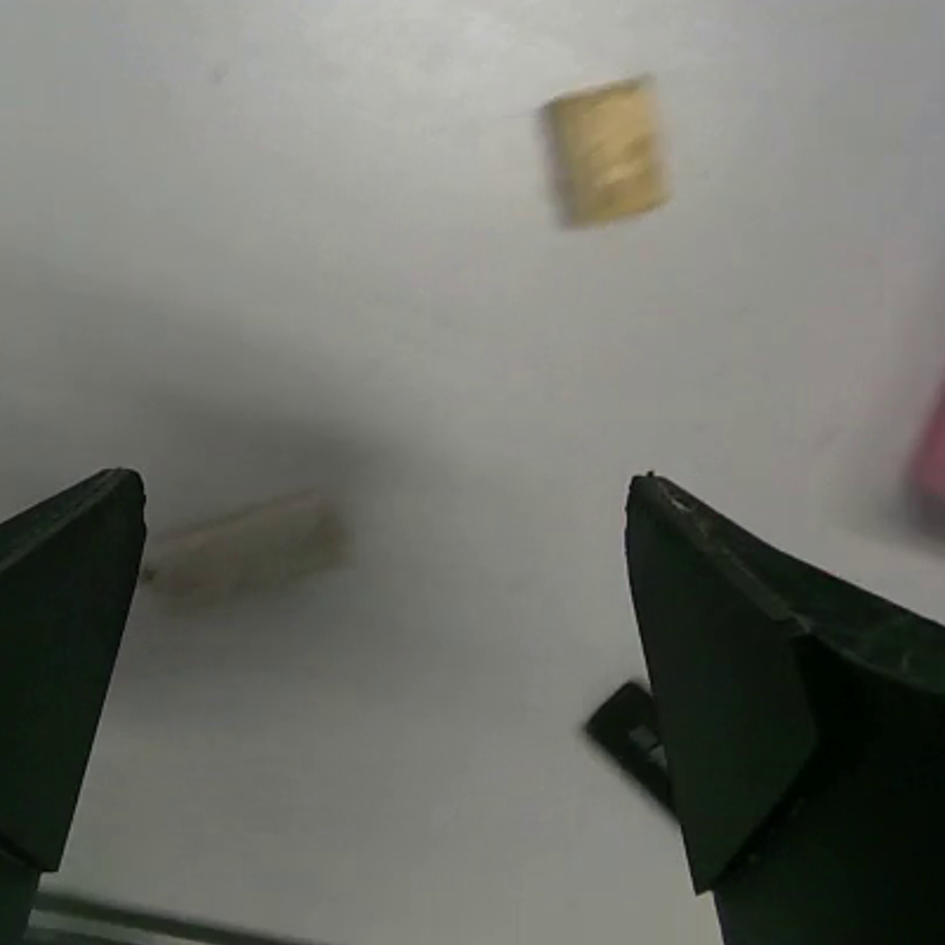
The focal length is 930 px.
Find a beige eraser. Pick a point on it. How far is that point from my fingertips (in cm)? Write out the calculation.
Where the fingertips would meet: pixel (380, 495), depth ≈ 14.9 cm
Beige eraser: pixel (606, 128), depth ≈ 23.2 cm
Forward = object depth − fingertip depth = 23.2 − 14.9 = 8.3 cm
Right of the fingertips ≈ 5.4 cm
Down from the fingertips ≈ -8.2 cm
Total distance = √(forward² + right² + down²) = √(8.3² + 5.4² + (-8.2)²) = 12.9 cm
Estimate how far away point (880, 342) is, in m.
0.266
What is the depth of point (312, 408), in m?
0.249
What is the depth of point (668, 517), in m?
0.124
